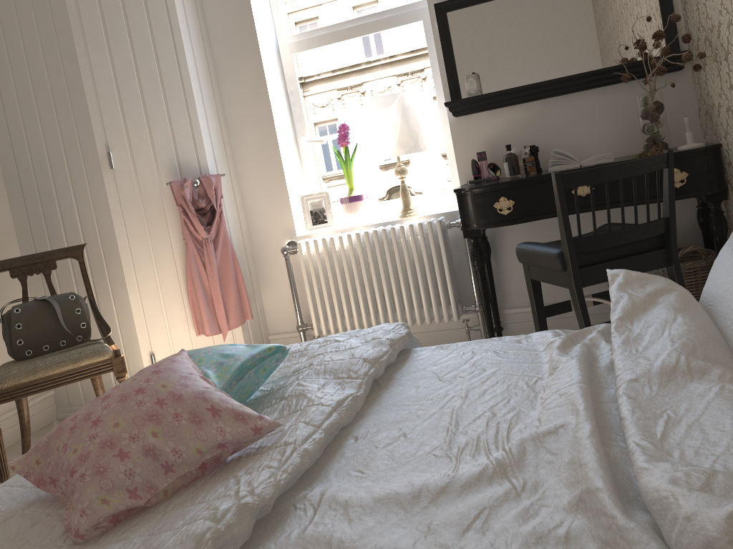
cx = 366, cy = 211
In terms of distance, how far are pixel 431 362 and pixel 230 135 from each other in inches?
92.6

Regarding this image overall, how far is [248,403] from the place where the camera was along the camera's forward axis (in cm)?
147

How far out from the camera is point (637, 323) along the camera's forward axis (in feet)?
4.36

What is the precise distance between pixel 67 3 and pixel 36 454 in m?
2.51

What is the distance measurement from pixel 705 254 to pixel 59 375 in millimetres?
2646

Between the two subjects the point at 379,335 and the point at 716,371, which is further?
the point at 379,335

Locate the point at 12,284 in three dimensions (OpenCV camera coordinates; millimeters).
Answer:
(-1798, 372, 3209)

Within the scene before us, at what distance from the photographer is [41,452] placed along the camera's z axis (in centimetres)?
115

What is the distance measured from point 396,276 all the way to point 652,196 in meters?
1.28

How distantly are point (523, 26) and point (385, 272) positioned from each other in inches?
54.8

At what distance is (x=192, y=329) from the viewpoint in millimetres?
3252

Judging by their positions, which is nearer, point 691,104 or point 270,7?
point 691,104

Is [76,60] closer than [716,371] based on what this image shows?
No

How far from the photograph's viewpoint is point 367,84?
11.7 ft

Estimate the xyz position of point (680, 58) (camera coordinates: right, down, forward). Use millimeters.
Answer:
(1405, -681, 2827)

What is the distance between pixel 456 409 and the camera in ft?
4.09

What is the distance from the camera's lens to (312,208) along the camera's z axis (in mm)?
3544

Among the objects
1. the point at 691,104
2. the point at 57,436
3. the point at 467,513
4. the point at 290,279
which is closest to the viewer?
the point at 467,513

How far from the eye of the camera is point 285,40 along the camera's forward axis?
12.1 feet

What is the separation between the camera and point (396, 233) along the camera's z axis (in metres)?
3.20

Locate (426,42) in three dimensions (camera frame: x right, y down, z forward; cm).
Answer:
(33, -92, 343)

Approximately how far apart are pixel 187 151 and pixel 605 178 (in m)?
2.09

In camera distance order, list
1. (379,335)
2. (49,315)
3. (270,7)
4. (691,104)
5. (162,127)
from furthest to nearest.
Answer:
(270,7), (162,127), (691,104), (49,315), (379,335)
